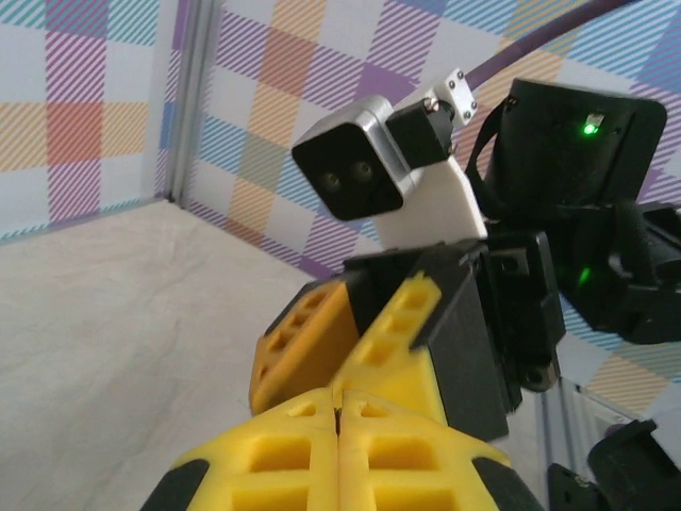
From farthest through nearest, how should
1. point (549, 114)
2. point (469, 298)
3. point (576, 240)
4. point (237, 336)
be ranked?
point (237, 336)
point (576, 240)
point (549, 114)
point (469, 298)

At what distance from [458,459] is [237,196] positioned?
79.1 centimetres

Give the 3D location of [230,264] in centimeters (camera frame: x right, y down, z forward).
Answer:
(-16.4, 1.2, 65.9)

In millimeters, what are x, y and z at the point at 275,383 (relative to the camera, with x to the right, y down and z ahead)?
(-20, 42, 140)

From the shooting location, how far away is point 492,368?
136mm

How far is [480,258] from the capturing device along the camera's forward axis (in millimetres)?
152

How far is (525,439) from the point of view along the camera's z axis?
20.59 inches

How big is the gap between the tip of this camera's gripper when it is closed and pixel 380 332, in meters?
0.041

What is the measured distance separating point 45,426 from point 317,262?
0.506 meters

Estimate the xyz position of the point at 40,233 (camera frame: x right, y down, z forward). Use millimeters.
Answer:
(-417, -33, 587)

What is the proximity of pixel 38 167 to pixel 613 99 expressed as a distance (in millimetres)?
661

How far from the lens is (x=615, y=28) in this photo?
51.7 centimetres

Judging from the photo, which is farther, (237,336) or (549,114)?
(237,336)

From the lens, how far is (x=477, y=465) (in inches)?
2.41

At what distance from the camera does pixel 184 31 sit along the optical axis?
70.2cm

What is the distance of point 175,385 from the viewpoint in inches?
16.89

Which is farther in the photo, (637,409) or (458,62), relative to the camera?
(637,409)

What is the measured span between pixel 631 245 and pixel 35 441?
0.443 m

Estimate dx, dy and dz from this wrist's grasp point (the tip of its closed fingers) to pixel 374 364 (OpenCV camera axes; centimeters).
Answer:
(1.1, -0.4, 2.8)

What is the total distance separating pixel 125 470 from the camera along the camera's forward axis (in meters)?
0.341

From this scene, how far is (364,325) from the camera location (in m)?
0.176

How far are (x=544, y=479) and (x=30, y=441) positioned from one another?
1.702 ft

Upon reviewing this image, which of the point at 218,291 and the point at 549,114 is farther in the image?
the point at 218,291

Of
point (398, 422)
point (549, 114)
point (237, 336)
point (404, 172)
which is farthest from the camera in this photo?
point (237, 336)

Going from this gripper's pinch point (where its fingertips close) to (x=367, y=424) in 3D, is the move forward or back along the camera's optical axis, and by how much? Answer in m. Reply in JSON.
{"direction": "back", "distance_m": 0.019}

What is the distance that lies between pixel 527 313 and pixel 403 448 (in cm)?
10.4

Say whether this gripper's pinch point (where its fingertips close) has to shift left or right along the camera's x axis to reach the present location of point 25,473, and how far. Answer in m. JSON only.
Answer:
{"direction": "left", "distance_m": 0.238}
